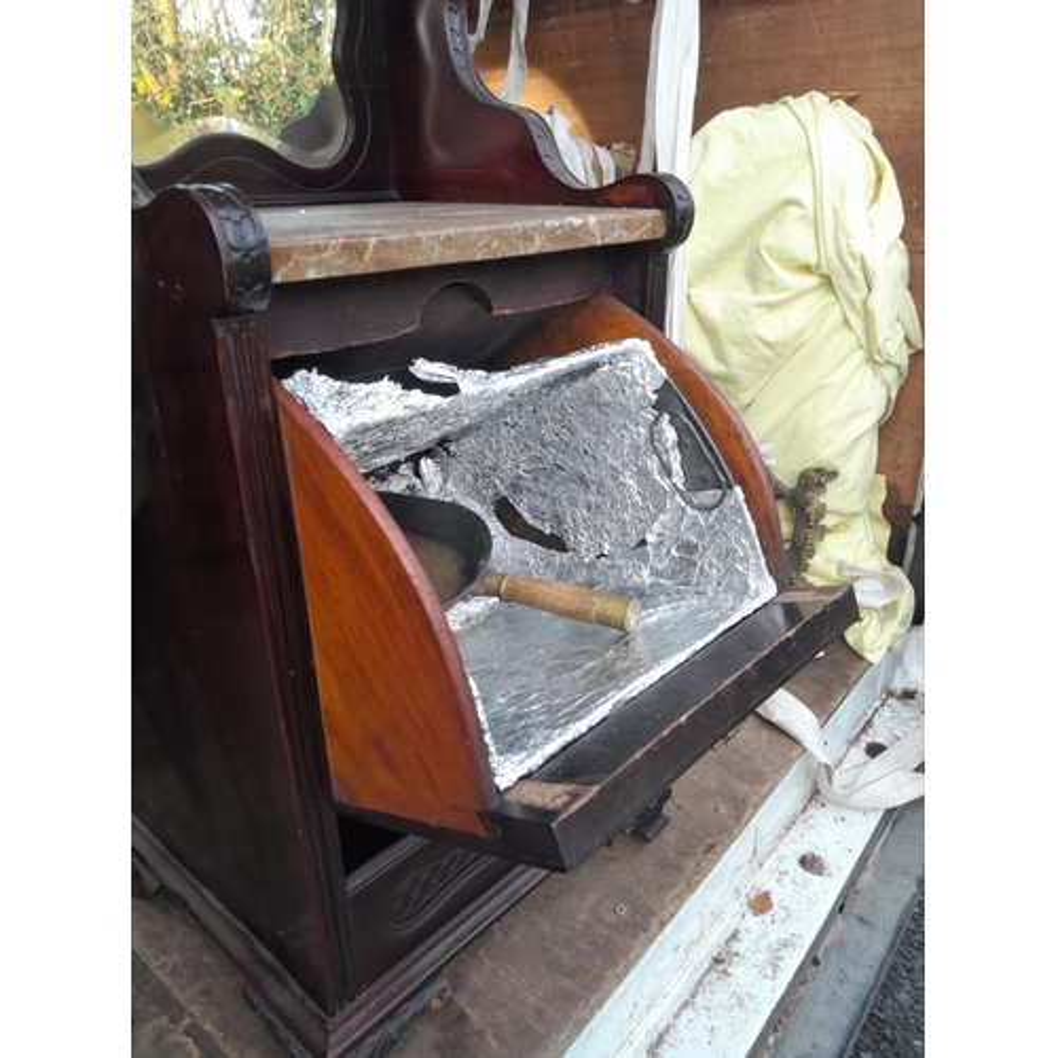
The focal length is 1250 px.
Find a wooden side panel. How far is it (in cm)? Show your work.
Location: (381, 650)
Endpoints: (276, 384), (445, 828)
Span in the image = √((445 − 276)² + (828 − 384)²) = 475 px
True span ≈ 31.1 cm
Depth = focal length × true span / span in the image = 1250 × 31.1 / 475 = 81.8 cm
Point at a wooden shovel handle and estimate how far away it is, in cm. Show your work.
Location: (563, 599)
Endpoints: (481, 580), (637, 616)
Span in the image = √((637 − 481)² + (616 − 580)²) = 160 px
True span ≈ 13.1 cm
Depth = focal length × true span / span in the image = 1250 × 13.1 / 160 = 102.3 cm
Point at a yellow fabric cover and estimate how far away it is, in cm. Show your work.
Location: (807, 314)
Endpoints: (769, 106), (874, 661)
Span in the image = √((874 − 769)² + (661 − 106)²) = 565 px
True span ≈ 68.3 cm
Depth = focal length × true span / span in the image = 1250 × 68.3 / 565 = 151.1 cm
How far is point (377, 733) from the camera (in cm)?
85.6
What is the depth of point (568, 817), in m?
0.76
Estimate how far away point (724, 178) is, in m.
1.48
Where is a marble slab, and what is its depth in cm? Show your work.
Location: (436, 235)
Endpoints: (271, 244), (661, 223)
Span in the image = √((661 − 271)² + (244 − 223)²) = 391 px
True span ≈ 27.3 cm
Depth = focal length × true span / span in the image = 1250 × 27.3 / 391 = 87.3 cm
